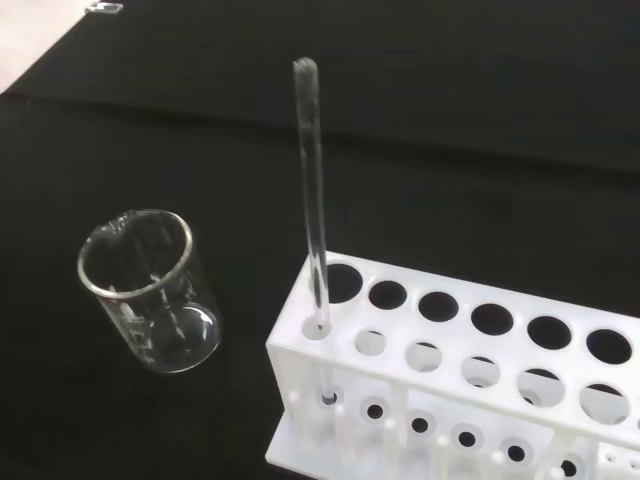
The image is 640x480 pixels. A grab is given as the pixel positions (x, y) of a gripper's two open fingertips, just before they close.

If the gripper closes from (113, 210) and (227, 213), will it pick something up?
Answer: No

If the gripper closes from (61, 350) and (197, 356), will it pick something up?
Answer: No

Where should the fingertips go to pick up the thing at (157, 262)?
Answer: [[80, 312], [215, 248]]

